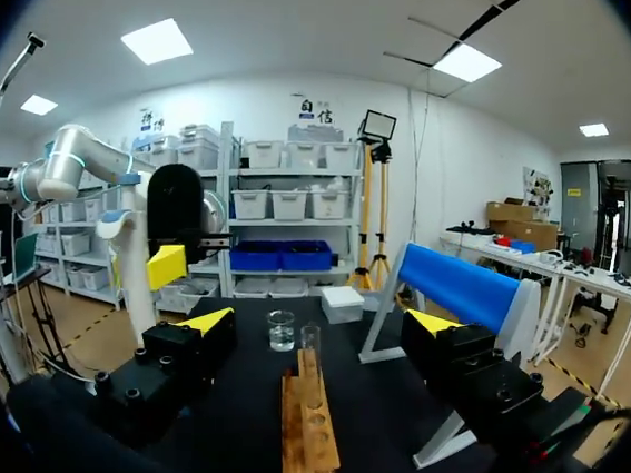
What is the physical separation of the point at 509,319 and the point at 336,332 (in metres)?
0.486

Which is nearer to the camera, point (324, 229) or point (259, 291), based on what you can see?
point (259, 291)

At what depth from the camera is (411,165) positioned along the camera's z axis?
2504 millimetres

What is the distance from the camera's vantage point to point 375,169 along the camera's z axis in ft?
7.953

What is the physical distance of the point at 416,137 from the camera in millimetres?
2470

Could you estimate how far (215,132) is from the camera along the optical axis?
6.285 ft

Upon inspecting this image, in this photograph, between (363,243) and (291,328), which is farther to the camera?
(363,243)

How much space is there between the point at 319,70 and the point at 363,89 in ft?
1.830

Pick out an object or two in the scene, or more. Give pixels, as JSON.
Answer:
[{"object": "test tube", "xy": [311, 354]}, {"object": "beaker", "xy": [279, 329]}]

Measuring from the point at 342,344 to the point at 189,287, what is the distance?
188.9 centimetres

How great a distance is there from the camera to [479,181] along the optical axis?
266.3cm

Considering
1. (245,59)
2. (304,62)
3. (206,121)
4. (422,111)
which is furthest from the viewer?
(422,111)

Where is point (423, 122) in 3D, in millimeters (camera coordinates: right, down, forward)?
(1342, -1410, 2460)

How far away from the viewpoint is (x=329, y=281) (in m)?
2.412

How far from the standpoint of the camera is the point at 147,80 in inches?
70.61

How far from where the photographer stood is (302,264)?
188.8 cm

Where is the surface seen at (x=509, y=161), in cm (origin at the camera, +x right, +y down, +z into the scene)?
(313.8, -118.7, 269.9)

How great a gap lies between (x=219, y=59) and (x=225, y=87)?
15.84 inches
